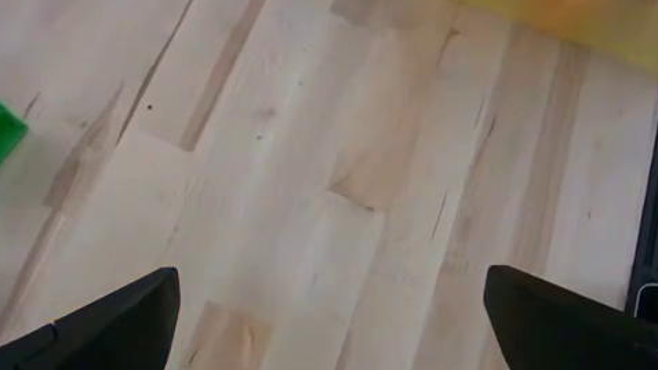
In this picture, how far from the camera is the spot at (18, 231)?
approximately 0.239 metres
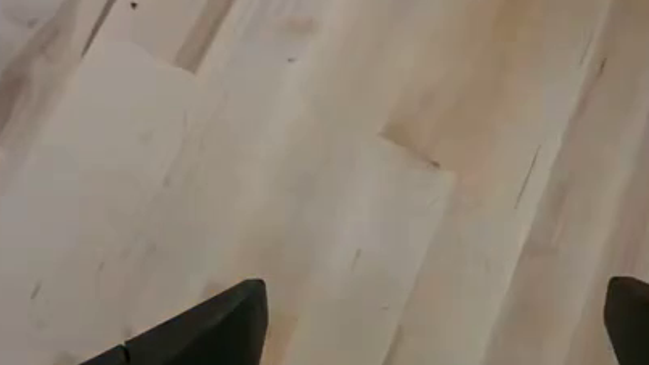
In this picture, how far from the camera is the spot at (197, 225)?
approximately 0.235 metres
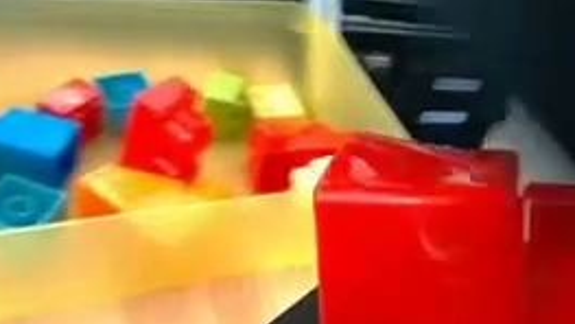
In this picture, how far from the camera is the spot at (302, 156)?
approximately 0.445 metres
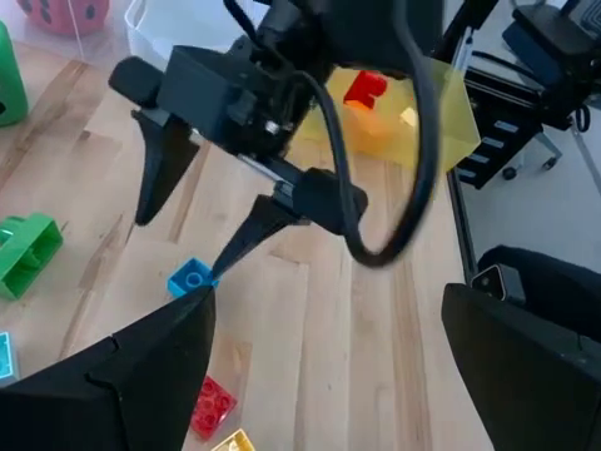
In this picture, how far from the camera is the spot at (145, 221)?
approximately 0.293 metres
